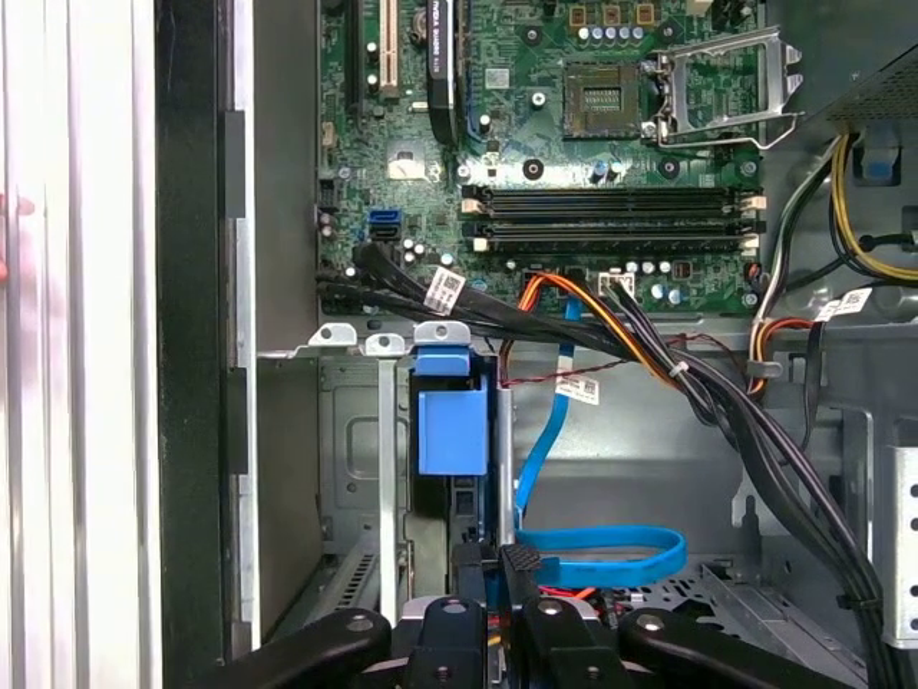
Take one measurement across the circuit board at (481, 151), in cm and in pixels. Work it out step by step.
Physical size ~ 24.4 cm
Endpoints: (322, 148), (759, 158)
Size in pixels = sqrt((759 - 322)**2 + (158 - 148)**2) = 437 px
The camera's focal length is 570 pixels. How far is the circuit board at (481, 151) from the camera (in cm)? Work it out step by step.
Distance from the camera = focal length * physical size / size in pixels = 570 * 24.4 / 437 = 31.8 cm
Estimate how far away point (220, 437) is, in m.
0.165
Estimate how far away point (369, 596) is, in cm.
26.0
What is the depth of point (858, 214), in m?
0.322
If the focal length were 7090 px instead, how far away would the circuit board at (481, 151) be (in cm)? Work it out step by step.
Distance from the camera = focal length * physical size / size in pixels = 7090 * 24.4 / 437 = 395.9 cm
